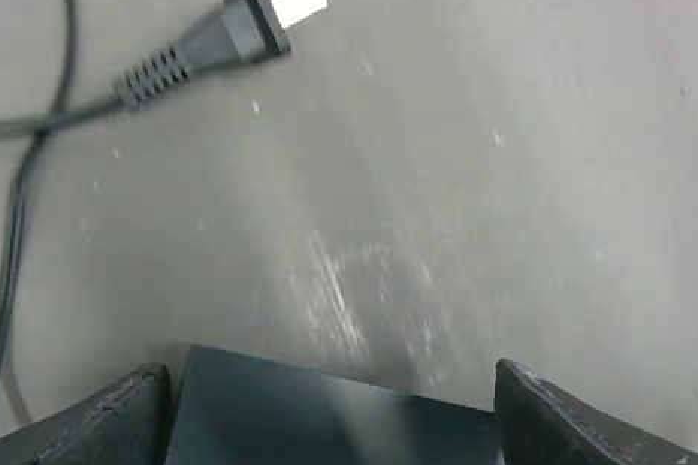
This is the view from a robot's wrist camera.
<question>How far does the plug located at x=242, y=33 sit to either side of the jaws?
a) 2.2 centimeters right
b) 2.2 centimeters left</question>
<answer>b</answer>
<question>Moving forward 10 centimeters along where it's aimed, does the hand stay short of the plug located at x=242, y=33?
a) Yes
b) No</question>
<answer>b</answer>
